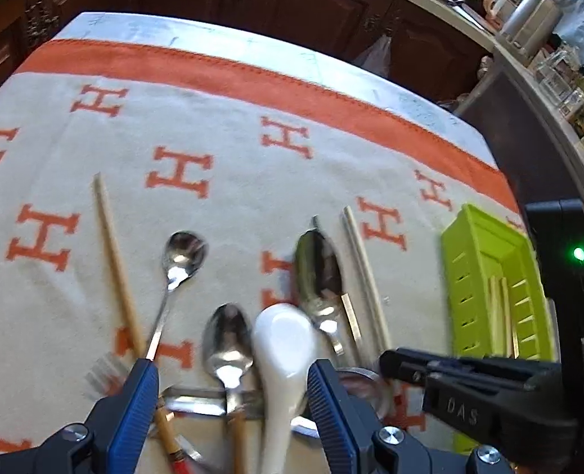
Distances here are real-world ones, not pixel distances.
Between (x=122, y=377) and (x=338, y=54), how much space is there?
102.2cm

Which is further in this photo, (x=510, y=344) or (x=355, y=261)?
(x=510, y=344)

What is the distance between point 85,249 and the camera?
194 millimetres

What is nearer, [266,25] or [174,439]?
[174,439]

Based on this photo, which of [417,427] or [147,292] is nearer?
[147,292]

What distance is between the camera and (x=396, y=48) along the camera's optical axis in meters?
0.901

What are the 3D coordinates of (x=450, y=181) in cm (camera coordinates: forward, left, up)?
(39.6, -19.8, 7.3)

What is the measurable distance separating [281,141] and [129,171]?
139 mm

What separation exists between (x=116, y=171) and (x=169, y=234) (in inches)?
2.72

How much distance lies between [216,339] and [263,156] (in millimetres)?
164

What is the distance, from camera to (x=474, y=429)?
113mm

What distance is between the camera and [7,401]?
12.8cm

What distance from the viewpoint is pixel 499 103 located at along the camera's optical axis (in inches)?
33.50

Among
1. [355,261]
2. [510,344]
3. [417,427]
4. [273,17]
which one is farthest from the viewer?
[273,17]

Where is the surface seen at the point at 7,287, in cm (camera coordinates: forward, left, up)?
(16.0, 17.5, -2.6)

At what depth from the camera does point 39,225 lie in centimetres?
18.9

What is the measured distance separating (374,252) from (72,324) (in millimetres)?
230

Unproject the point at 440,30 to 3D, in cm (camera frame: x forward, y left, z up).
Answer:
(83.2, -46.7, 62.1)

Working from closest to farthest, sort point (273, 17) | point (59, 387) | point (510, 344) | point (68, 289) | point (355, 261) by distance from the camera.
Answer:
point (59, 387) < point (68, 289) < point (355, 261) < point (510, 344) < point (273, 17)

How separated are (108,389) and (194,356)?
5.5 centimetres

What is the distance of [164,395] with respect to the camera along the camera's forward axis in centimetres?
16.8

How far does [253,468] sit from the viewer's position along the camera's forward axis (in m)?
0.165

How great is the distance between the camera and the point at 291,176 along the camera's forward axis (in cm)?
29.1
